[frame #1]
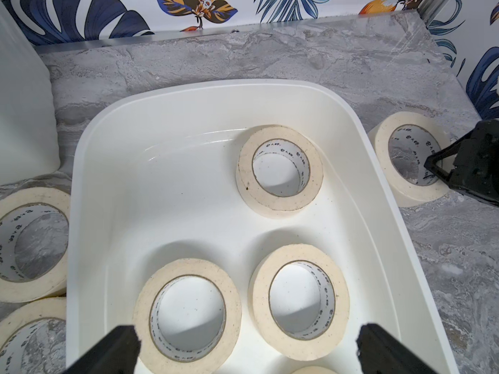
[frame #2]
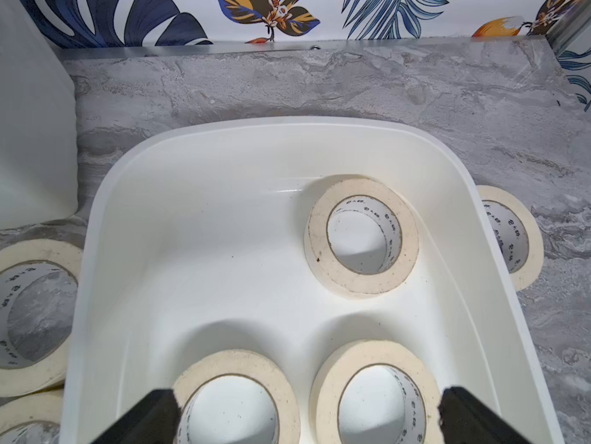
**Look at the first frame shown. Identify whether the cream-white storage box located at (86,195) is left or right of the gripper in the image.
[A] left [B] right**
A

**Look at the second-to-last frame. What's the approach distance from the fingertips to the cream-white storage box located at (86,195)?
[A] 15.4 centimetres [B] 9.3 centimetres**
A

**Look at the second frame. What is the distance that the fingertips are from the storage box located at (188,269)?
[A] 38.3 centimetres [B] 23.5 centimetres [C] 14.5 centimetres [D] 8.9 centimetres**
B

